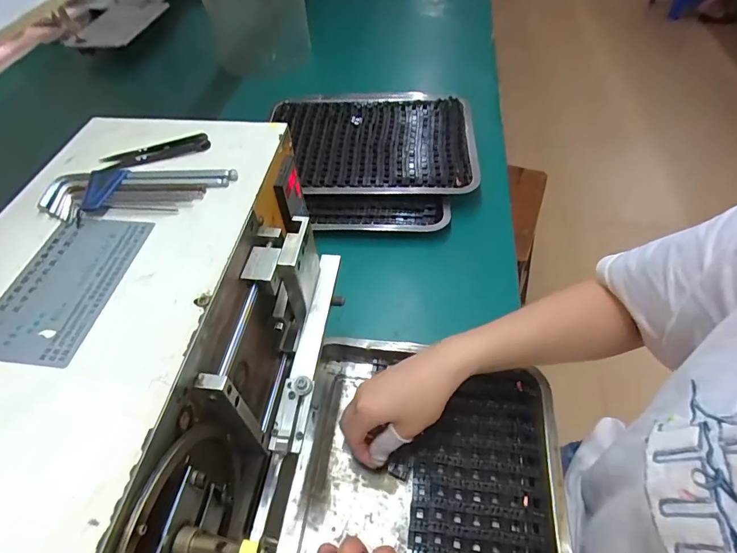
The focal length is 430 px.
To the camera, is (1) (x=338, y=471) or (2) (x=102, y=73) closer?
(1) (x=338, y=471)

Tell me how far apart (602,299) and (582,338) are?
0.044 metres

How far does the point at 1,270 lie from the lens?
0.322 meters

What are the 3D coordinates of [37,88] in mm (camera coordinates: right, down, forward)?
(-915, -519, 1193)

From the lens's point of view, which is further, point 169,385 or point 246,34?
point 246,34

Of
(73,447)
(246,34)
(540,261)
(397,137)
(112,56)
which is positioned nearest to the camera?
(73,447)

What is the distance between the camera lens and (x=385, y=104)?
0.838 m

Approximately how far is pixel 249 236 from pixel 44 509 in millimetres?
222

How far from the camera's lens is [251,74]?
1093mm

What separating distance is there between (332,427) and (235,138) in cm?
32.1

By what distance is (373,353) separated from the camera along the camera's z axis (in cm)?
51.9

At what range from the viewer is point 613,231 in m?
1.760

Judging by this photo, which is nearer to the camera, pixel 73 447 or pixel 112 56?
pixel 73 447

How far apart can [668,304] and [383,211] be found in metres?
0.425

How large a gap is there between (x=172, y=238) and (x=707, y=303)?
0.389 m

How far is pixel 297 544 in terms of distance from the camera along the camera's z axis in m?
0.411

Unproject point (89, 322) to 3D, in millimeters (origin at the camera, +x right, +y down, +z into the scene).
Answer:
(-189, 31, 292)

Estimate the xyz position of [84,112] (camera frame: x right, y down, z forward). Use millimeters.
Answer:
(-827, -477, 1257)

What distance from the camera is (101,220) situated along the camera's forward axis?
354 millimetres

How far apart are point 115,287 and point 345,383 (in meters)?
0.282

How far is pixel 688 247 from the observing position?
12.57 inches

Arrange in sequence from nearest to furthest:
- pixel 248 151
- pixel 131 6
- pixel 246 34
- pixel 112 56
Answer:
pixel 248 151, pixel 246 34, pixel 112 56, pixel 131 6

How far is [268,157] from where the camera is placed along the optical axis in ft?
1.333
